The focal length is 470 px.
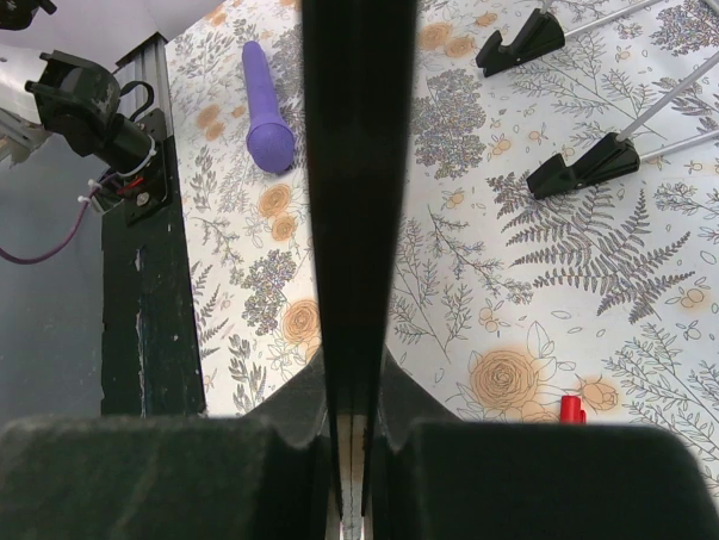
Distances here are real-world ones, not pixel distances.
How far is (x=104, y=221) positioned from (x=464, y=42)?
48.8cm

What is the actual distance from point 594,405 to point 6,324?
68.4 centimetres

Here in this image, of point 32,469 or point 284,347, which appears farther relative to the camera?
point 284,347

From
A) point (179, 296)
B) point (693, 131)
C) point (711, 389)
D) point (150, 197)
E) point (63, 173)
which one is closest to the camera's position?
point (711, 389)

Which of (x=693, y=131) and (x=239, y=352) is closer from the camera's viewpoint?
(x=693, y=131)

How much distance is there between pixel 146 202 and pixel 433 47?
379 millimetres

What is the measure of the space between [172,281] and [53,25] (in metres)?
0.553

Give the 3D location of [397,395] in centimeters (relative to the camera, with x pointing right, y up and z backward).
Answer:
(0.7, -2.5, -9.1)

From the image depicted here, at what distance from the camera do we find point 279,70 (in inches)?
23.08

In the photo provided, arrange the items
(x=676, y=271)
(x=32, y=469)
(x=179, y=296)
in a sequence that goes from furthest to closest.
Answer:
(x=179, y=296) > (x=676, y=271) > (x=32, y=469)

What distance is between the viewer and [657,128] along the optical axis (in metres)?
0.337

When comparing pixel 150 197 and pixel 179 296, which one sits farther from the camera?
pixel 150 197

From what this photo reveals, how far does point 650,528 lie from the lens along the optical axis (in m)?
0.029

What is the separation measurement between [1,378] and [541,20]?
27.24 inches

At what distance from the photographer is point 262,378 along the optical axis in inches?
15.21

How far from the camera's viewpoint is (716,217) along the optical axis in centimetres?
29.3

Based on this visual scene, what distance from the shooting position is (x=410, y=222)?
1.293 ft

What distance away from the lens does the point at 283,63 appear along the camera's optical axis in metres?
0.589

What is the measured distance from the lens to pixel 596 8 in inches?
16.17

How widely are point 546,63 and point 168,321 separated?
1.400 ft

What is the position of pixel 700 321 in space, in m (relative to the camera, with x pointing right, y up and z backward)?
(0.200, -0.030, -0.271)

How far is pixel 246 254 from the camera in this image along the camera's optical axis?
0.462 meters

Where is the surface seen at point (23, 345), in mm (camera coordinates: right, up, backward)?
(-412, -92, -565)
